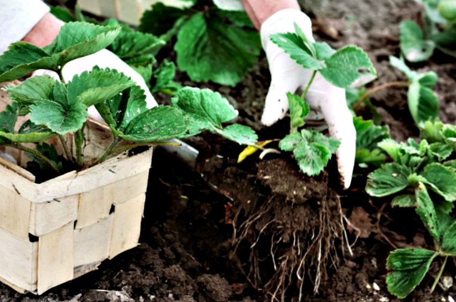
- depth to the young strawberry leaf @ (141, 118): 25.1 inches
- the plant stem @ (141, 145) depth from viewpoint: 25.5 inches
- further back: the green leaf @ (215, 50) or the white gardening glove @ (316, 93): the green leaf
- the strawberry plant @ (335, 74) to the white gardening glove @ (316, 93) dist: 2.5 inches
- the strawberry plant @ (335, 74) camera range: 28.7 inches
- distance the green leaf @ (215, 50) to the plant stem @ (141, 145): 12.9 inches
